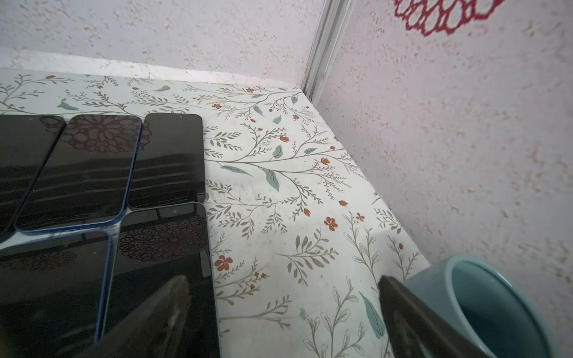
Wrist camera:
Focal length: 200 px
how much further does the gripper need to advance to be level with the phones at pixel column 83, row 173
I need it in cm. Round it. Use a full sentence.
To be level with the phones at pixel column 83, row 173, the gripper must still advance 12 cm.

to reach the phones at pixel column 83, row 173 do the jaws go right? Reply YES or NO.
NO.

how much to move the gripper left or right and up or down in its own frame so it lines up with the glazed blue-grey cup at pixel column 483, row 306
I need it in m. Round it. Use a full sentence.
To center the glazed blue-grey cup at pixel column 483, row 306 on the tool axis, the gripper moves 0.17 m right and 0.09 m down.

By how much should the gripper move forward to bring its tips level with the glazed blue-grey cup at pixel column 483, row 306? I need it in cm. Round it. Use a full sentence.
In the pointing direction, the distance still to close between the jaws and the glazed blue-grey cup at pixel column 483, row 306 is 5 cm.

